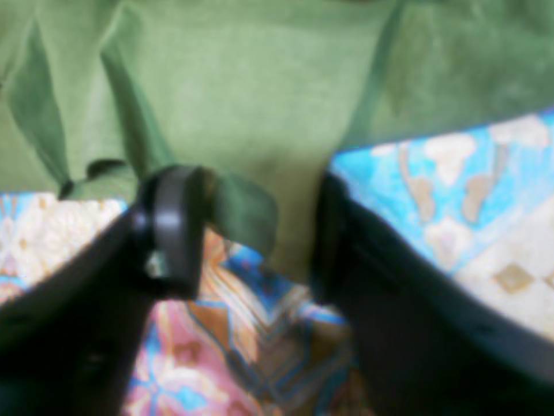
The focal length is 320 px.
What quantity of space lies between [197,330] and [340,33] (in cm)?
12.6

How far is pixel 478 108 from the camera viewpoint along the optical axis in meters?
0.089

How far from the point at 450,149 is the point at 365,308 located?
0.057 meters

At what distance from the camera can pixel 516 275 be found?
3.82 inches

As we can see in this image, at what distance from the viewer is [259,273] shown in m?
0.124

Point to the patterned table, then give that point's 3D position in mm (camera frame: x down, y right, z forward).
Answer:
(513, 201), at (-2, 67, 97)

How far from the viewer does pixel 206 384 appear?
13.6 cm

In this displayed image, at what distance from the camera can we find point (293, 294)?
0.394ft

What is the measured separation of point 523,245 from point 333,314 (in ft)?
0.198

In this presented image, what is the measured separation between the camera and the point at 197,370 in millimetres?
137

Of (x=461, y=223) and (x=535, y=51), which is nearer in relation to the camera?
(x=535, y=51)

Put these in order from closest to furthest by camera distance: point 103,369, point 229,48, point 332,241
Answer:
point 103,369 → point 332,241 → point 229,48

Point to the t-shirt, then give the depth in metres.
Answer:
[248,86], 0.104 metres

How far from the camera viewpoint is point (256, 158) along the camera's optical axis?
0.105 metres

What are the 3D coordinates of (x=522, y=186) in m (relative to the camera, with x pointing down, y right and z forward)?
(-0.006, 0.069, 0.096)

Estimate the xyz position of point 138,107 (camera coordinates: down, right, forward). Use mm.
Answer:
(-38, -53, 117)

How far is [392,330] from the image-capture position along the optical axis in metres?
0.072

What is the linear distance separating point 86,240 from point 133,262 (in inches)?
4.24

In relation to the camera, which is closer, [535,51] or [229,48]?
[535,51]
